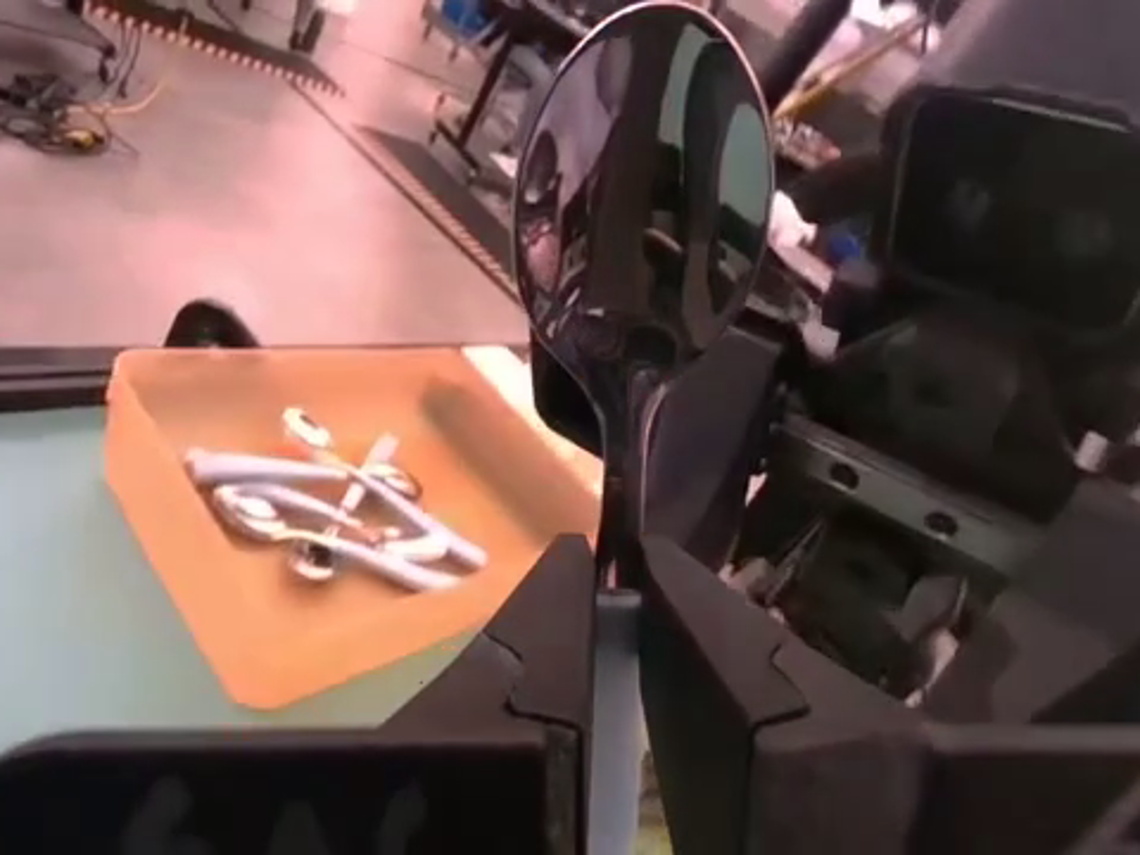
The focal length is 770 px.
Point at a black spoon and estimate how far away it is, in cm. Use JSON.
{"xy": [644, 176], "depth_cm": 10.1}
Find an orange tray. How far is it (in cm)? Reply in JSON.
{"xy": [286, 637], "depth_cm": 31.1}
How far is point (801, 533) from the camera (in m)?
0.174
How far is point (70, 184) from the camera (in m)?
2.235
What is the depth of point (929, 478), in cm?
15.2
